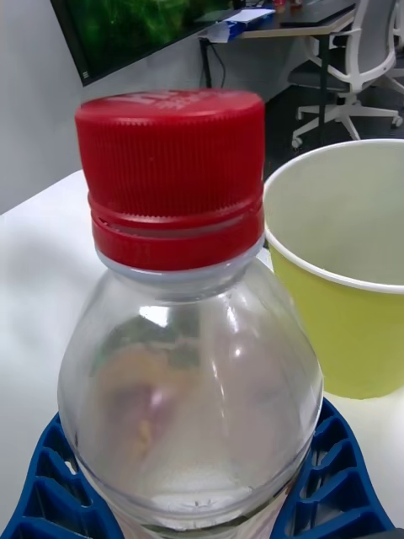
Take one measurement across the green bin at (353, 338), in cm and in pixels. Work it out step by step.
True size ≈ 28.3 cm
Opposite edges: (334, 145), (334, 393)
Apparent size = 393 − 145 = 248 px
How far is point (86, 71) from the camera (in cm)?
133.2
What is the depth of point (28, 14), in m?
1.348
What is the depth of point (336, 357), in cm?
32.5
